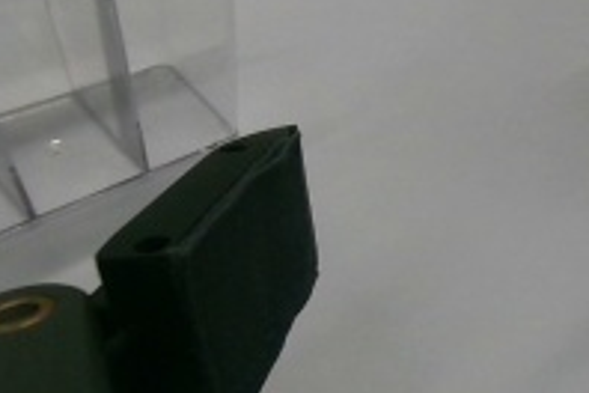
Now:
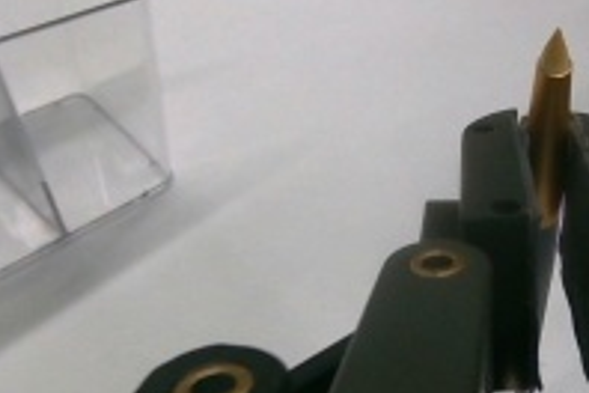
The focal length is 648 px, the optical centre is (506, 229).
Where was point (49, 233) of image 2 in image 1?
[133, 169]
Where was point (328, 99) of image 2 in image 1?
[375, 82]
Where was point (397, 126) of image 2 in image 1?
[434, 106]
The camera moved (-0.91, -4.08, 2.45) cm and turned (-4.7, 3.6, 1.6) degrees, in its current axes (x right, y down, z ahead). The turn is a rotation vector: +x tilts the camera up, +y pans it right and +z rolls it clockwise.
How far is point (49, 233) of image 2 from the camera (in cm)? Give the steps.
Same point in image 1: (133, 169)
Lens distortion: small
With the camera's turn undone = (133, 169) rotated by (4.7, -3.6, -1.6) degrees = (70, 123)
Parallax in y = 123 - 233 = -110 px
Pixels from centre = 123 - 229 = -106 px
Depth = (focal length * move down - pixels from centre * move ahead) / parallax = (648 * (-4.08) - (-106) * 2.45) / (-110) = (-2643.84 - (-259.7)) / (-110) = -2384.14 / (-110) = 21.7 cm
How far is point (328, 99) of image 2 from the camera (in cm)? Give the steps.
Same point in image 1: (375, 82)
Lens distortion: small
With the camera's turn undone = (375, 82) rotated by (4.7, -3.6, -1.6) degrees = (324, 27)
Parallax in y = 27 - 99 = -72 px
Pixels from centre = 27 - 229 = -202 px
Depth = (focal length * move down - pixels from centre * move ahead) / parallax = (648 * (-4.08) - (-202) * 2.45) / (-72) = (-2643.84 - (-494.9)) / (-72) = -2148.94 / (-72) = 29.8 cm
